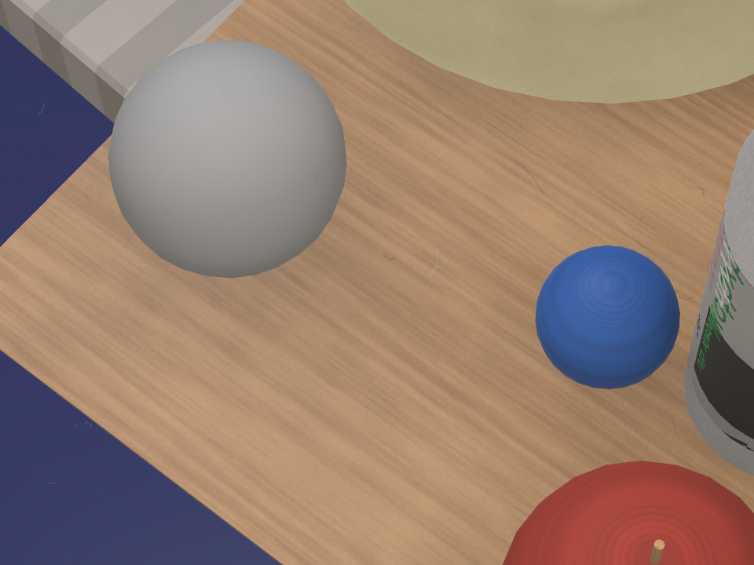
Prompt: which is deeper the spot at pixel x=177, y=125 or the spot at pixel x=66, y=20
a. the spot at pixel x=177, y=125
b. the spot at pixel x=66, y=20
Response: b

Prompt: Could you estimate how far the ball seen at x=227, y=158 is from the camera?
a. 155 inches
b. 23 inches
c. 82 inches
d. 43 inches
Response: b

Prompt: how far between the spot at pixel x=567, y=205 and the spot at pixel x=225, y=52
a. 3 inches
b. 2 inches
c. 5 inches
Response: c

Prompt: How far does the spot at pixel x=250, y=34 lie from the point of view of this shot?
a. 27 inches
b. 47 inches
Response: a

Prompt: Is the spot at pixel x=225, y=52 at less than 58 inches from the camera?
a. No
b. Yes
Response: b

